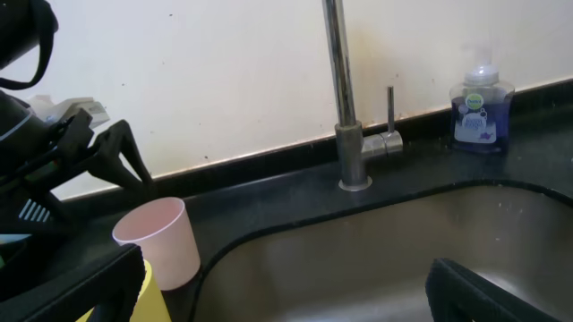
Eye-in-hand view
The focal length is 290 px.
How far do I shift left or right to line up with the shiny metal tap at [345, 89]? (Unit: cm) -> right by 6.7 cm
What's the approach distance from the fingertips to the shiny metal tap at [345, 89]? (Unit: cm) -> 28.1 cm
